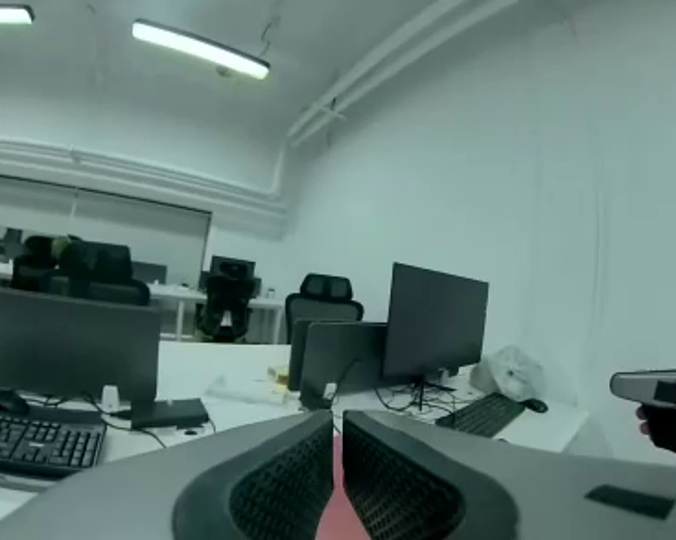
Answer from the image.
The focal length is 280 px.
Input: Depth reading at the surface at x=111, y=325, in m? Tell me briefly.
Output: Maybe 0.52 metres.
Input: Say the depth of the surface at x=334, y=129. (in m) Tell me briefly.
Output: It's roughly 3.13 metres from the lens.
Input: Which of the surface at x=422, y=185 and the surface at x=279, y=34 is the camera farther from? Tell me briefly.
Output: Probably the surface at x=279, y=34.
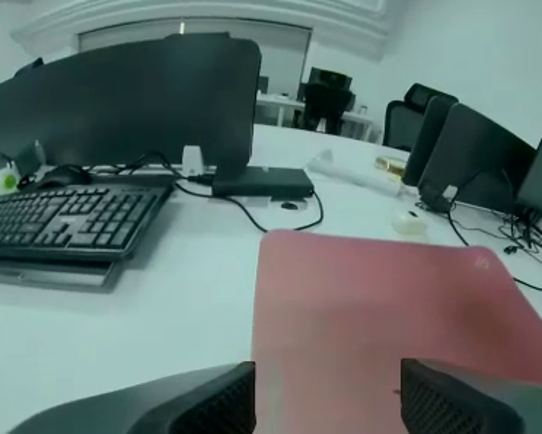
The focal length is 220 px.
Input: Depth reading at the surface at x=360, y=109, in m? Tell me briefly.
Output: Maybe 2.96 metres.
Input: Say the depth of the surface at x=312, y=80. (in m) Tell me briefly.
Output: It's roughly 2.51 metres from the lens.
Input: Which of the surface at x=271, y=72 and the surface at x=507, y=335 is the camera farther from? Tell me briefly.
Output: Probably the surface at x=271, y=72.
